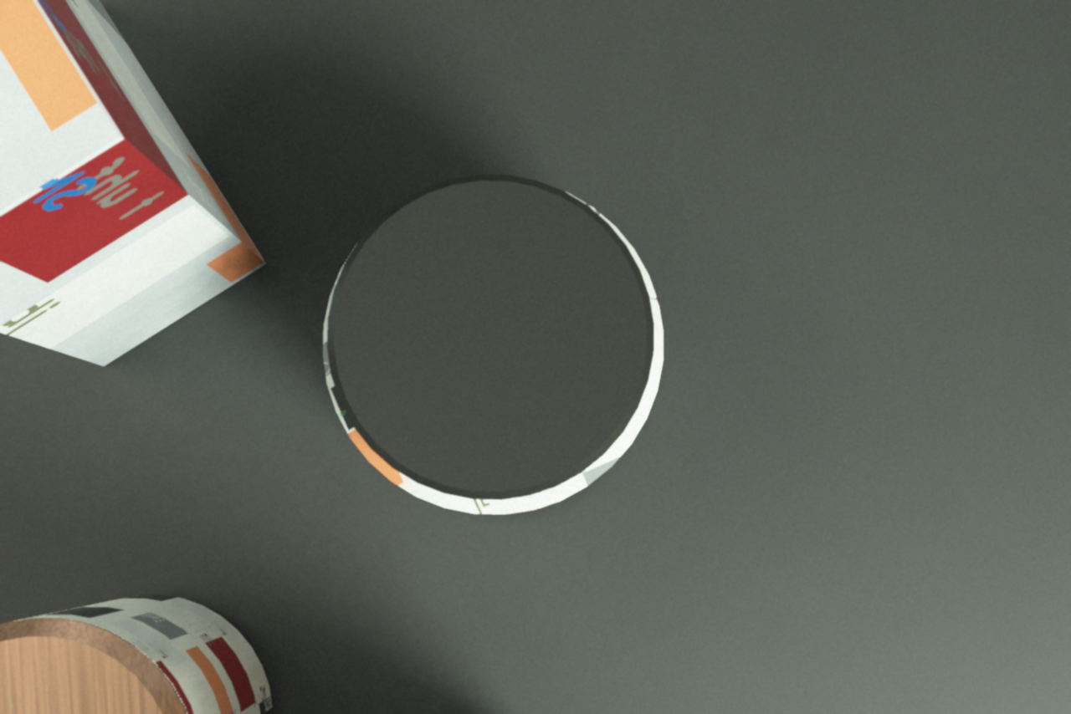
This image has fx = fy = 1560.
- Is distance camera to the jar located at x=493, y=344 smaller than 20 inches?
= yes
- Which of the spot at x=625, y=328 and the spot at x=316, y=573 is at the greater distance from the camera?
= spot at x=316, y=573
- Quick one: depth of the spot at x=626, y=594, in inches? Digits only.
= 18.7
- Do you think the spot at x=502, y=429 or the spot at x=223, y=638 is closer to the camera?
= spot at x=502, y=429
- Tell me how far it is between the spot at x=316, y=573 and the jar located at x=493, y=344. I need it in inches. Digits only.
= 4.9
- Report the point-to-point distance between the spot at x=223, y=638 and the spot at x=625, y=328. I need it in inches. Digits only.
= 6.0
